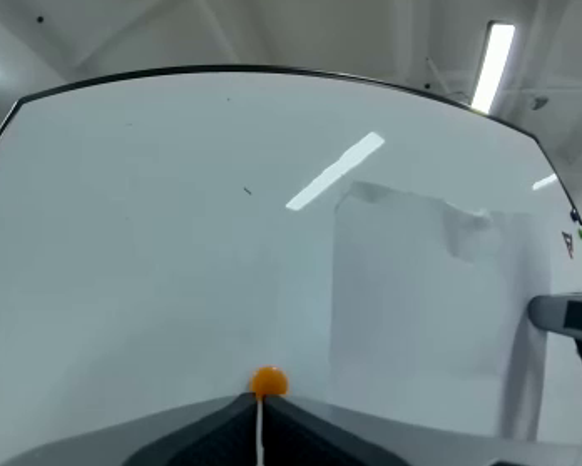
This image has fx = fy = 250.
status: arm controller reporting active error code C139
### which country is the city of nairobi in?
nairobi is in kenya.

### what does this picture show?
a wide-angle view of a shiny white surface with a thin white sheet on it, a small round orange thing near dark gripper fingers, and a ceiling light above.

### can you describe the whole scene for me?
a glossy white board with a dark edge fills most of the view, and a wrinkled white sheet rests against its right side. a small orange round object sits by the dark gripper fingers at the bottom, and a grey arm-like part pokes in from the right. behind the board there's a pale ceiling with a long bright light.

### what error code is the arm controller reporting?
C139

### Find the depth of the point at [270, 381]. (in centimetres) Round it. Digits only.
18

### Tell me how far into the scene point [410, 348] sits, measured from the camera. (in centimetres) Round it. Digits only.
19

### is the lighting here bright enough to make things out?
yes, it's bright enough

